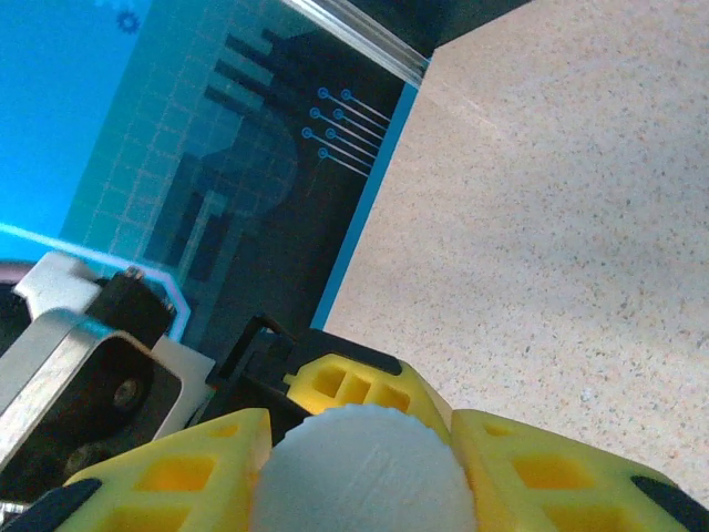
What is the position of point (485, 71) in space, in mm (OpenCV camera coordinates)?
(172, -264, 571)

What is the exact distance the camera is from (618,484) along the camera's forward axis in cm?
6.0

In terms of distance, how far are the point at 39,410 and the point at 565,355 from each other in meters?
0.34

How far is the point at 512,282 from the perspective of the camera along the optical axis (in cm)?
41.1

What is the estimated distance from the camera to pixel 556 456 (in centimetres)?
7.0

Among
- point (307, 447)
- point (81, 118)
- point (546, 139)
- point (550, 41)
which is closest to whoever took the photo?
point (307, 447)

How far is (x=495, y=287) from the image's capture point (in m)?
0.43

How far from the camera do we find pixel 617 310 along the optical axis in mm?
316

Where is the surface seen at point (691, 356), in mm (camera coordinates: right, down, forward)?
(209, 53, 267)

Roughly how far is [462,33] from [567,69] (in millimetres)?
271

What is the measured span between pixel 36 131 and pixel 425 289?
561mm

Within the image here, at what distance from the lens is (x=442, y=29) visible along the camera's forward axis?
2.191ft

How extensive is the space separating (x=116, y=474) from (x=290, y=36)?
0.76 m

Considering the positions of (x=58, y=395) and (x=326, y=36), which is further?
(x=326, y=36)

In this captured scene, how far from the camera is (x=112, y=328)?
109 mm

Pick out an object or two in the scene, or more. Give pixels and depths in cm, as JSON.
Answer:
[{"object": "white cap", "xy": [360, 471], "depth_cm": 7.4}]

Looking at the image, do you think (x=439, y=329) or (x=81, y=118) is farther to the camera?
(x=81, y=118)

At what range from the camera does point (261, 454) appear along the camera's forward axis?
7.6cm
